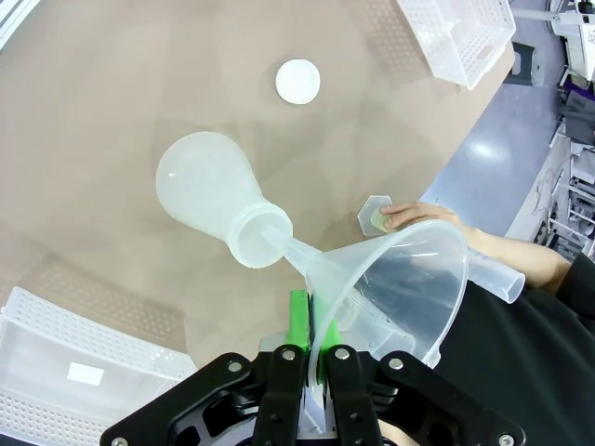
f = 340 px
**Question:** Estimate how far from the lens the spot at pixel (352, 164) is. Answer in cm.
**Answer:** I'd say 46.4 centimetres.

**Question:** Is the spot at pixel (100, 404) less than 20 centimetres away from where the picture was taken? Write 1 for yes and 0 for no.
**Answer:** 0

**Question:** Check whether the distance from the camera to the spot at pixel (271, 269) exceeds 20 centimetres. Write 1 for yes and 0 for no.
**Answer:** 1

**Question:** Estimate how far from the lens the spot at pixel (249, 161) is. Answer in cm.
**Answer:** The depth is 38.3 centimetres.

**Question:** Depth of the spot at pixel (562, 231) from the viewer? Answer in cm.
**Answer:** About 449.8 centimetres.

